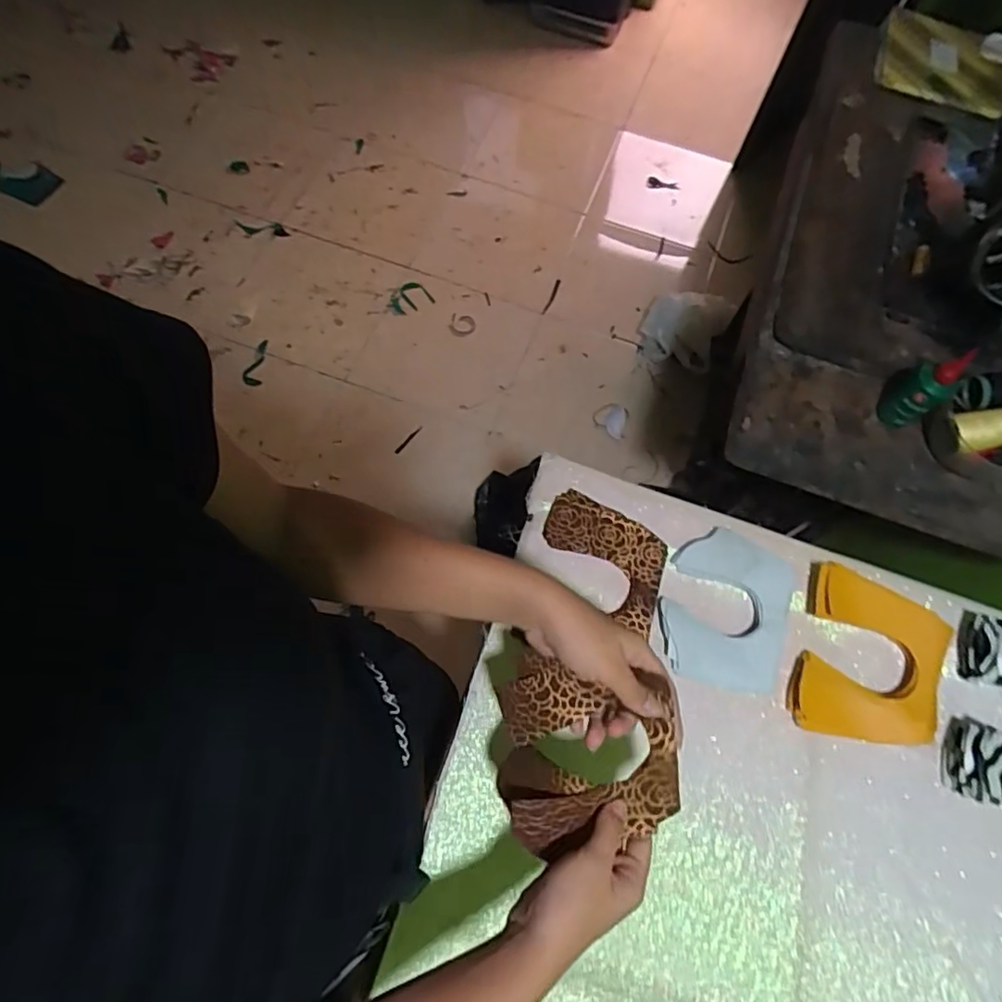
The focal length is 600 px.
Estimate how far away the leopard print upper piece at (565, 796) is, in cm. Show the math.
Opposite edges: (554, 658), (554, 860)
Actual span ≈ 14.6 cm
Span in the image = 860 - 658 = 202 px
Distance from the camera = focal length × actual span / span in the image = 600 × 14.6 / 202 = 43.4 cm
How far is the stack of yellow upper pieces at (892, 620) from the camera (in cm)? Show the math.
Opposite edges: (857, 572), (827, 735)
Actual span ≈ 15.8 cm
Span in the image = √((857 - 827)² + (735 - 572)²) = 166 px
Distance from the camera = focal length × actual span / span in the image = 600 × 15.8 / 166 = 57.1 cm
